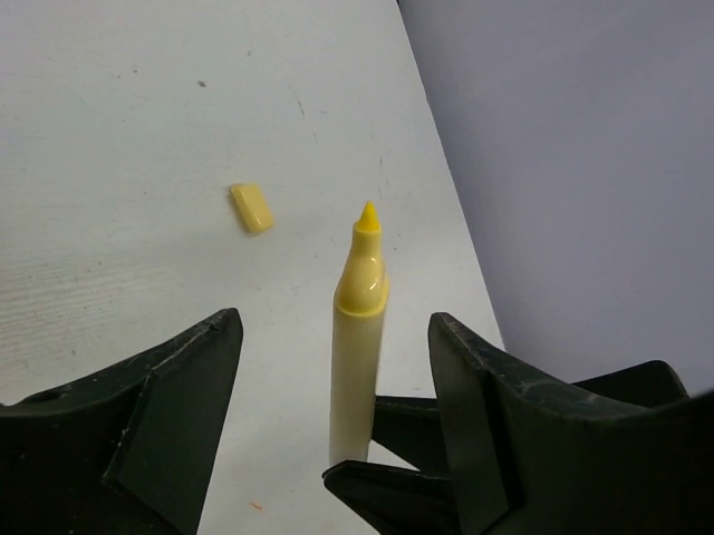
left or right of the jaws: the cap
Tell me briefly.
Left, judging by the image.

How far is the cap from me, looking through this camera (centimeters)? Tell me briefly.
36.1cm from the camera.

